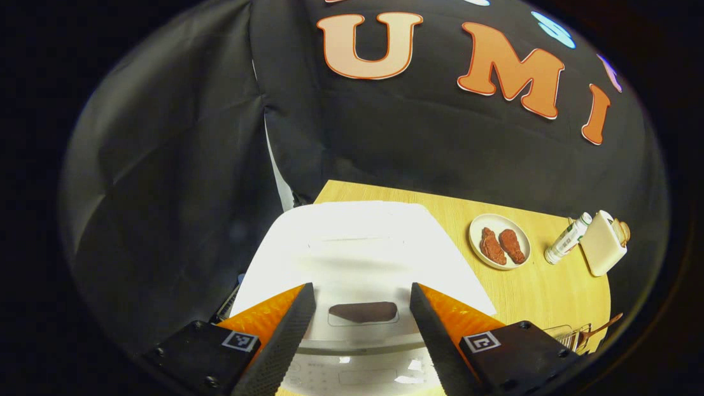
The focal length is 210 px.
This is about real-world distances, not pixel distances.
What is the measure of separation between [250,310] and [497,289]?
1.694 feet

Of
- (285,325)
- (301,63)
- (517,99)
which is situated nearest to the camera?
(285,325)

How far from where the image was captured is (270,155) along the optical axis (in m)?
0.869

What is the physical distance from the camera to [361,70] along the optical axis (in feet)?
1.766

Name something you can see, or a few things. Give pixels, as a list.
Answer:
- white rice cooker (362, 262)

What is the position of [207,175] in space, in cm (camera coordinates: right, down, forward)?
(-48.5, -9.1, 55.3)

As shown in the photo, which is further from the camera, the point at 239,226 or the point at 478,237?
the point at 239,226

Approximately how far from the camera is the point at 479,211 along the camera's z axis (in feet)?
1.874

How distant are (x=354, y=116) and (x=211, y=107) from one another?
501 millimetres

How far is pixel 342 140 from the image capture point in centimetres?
75.1

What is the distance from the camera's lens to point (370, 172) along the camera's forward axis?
0.800 m

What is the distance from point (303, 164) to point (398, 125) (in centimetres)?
47.1

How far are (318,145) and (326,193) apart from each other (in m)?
0.276

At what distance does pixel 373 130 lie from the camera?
675 mm

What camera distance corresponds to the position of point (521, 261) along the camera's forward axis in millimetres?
383

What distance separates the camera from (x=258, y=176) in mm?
820

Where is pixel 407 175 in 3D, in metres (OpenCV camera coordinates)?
(0.209, -0.098, 0.744)

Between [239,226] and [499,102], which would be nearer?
[499,102]
